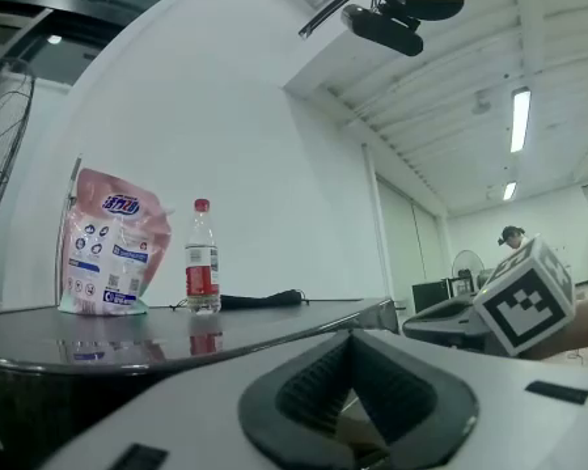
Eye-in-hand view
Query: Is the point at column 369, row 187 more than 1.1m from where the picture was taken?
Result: Yep.
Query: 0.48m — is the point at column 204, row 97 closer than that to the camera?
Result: Nope.
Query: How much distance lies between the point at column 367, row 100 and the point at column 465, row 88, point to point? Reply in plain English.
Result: It comes to 1.08m.
